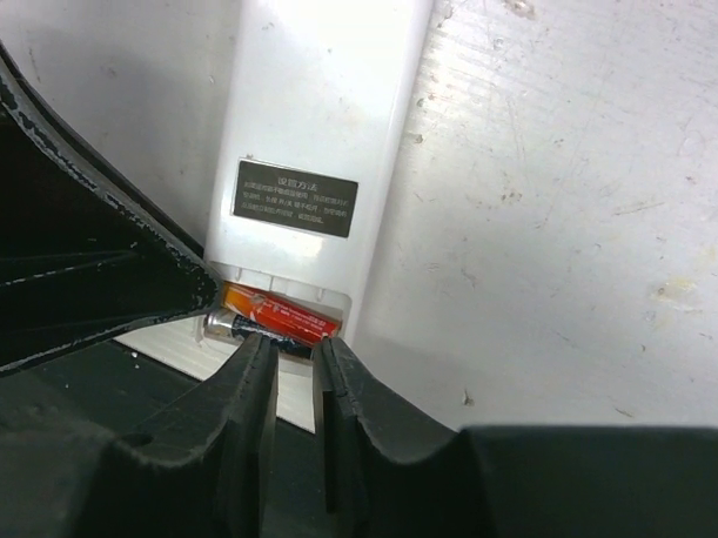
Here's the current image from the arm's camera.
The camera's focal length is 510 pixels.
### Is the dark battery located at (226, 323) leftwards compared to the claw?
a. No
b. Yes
b.

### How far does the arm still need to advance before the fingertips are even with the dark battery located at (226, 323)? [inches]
0.8 inches

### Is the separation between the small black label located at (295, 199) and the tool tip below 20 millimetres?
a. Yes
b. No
b.

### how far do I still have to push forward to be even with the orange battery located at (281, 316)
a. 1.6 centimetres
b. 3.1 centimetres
a.

